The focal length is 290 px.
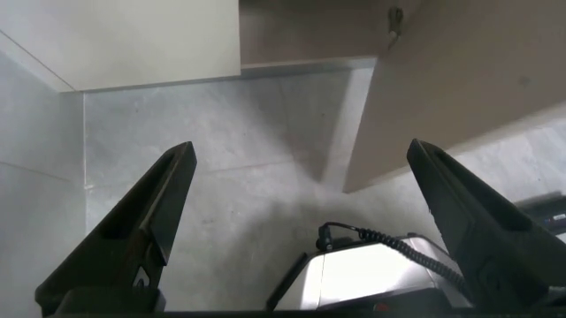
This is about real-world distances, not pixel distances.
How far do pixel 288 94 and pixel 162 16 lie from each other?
0.435 metres

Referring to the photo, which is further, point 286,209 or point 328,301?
point 286,209

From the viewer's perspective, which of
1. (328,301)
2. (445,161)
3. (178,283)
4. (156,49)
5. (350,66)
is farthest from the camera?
(350,66)

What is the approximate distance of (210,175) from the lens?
79.0 cm

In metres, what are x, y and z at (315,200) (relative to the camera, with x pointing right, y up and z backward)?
(0.094, -0.108, -0.807)

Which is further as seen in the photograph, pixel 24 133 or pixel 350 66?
pixel 350 66

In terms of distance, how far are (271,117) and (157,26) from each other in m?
0.396

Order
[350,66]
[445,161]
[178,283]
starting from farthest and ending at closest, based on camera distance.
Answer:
[350,66], [178,283], [445,161]

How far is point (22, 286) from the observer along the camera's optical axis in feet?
1.626

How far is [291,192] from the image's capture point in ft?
2.640

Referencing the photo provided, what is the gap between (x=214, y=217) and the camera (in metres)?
0.765

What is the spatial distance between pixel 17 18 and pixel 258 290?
72.7 cm

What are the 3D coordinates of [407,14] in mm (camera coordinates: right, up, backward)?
(311, 365, -705)

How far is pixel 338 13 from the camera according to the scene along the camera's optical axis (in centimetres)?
81.0

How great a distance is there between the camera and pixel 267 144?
830mm

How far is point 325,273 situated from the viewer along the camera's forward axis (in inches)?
20.54

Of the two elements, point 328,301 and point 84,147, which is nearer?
point 328,301

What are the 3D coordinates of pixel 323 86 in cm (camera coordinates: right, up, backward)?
(12.9, 23.5, -89.3)

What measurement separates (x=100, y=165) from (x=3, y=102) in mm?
274

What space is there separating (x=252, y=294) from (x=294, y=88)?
1.945ft

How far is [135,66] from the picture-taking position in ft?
2.069

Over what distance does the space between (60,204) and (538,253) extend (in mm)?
792

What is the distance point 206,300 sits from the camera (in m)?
0.715
